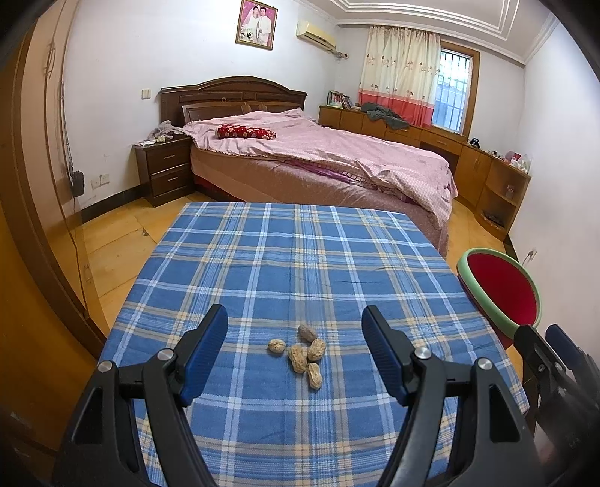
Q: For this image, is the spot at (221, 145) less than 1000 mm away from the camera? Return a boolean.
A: False
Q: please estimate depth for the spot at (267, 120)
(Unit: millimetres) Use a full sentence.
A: Looking through the camera, the spot at (267, 120) is about 2095 mm away.
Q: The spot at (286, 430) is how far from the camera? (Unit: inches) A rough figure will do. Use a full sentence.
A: The estimated depth of the spot at (286, 430) from the camera is 6 in.
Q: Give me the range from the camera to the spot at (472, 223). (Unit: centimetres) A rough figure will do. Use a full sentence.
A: In this image, the depth of the spot at (472, 223) is roughly 203 cm.
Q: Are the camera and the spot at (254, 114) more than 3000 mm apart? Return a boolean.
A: False
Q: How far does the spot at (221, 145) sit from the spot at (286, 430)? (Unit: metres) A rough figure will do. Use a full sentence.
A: A straight line from the spot at (286, 430) to the spot at (221, 145) would be 1.70 m long.
